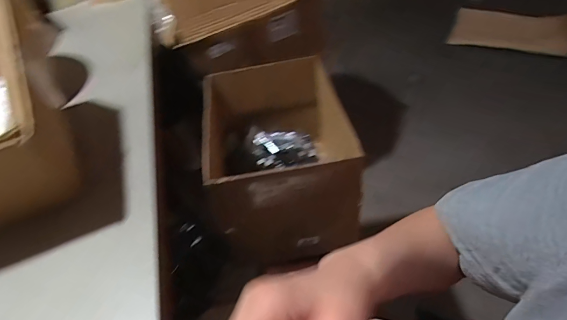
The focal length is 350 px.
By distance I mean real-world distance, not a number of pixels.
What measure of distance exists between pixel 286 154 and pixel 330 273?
54.8cm

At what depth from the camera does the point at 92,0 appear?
893 mm

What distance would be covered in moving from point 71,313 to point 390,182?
1.091 metres

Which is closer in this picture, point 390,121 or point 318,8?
point 318,8

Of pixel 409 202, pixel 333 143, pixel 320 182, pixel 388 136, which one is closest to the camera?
pixel 320 182

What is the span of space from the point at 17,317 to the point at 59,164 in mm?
166

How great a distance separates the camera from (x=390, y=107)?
165.1 cm

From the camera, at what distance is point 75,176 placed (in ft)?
1.396

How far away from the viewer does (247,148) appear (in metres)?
0.799

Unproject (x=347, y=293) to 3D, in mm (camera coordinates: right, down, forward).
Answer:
(42, 86, 229)

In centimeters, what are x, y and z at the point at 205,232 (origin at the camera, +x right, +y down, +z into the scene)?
(-20.3, 18.9, 91.7)

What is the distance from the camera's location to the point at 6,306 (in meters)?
0.355

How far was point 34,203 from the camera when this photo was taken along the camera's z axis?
0.407 metres

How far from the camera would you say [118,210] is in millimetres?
432

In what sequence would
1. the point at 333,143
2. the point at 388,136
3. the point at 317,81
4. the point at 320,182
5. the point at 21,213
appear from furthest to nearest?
the point at 388,136 > the point at 333,143 > the point at 317,81 > the point at 320,182 > the point at 21,213

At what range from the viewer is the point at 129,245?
1.409ft

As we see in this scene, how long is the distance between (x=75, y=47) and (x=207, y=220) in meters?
0.492

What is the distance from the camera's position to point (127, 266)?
0.425 meters

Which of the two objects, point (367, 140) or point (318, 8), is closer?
point (318, 8)

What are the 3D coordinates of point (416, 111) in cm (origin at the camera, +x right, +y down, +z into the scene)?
(64.3, -23.6, 171.5)

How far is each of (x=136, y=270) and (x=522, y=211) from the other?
0.403 meters

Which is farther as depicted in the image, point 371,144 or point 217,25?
point 371,144

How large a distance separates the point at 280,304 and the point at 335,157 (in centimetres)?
67.8
